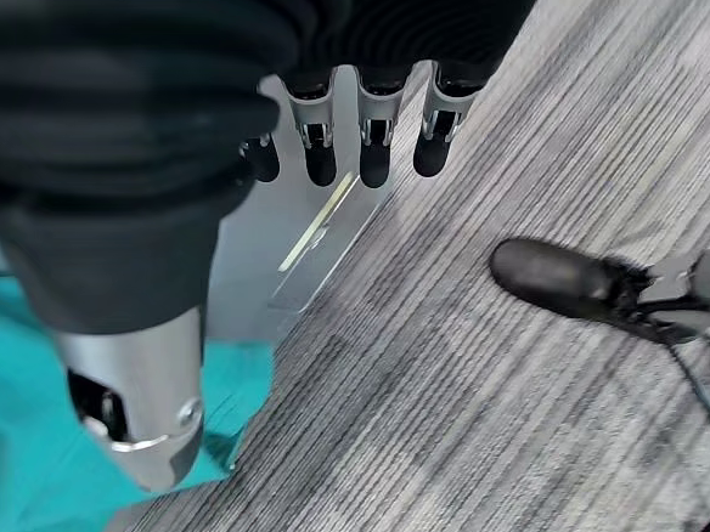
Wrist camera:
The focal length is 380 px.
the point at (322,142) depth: 17 centimetres
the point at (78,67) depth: 4 centimetres
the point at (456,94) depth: 13 centimetres
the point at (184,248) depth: 6 centimetres
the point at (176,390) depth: 7 centimetres
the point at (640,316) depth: 33 centimetres
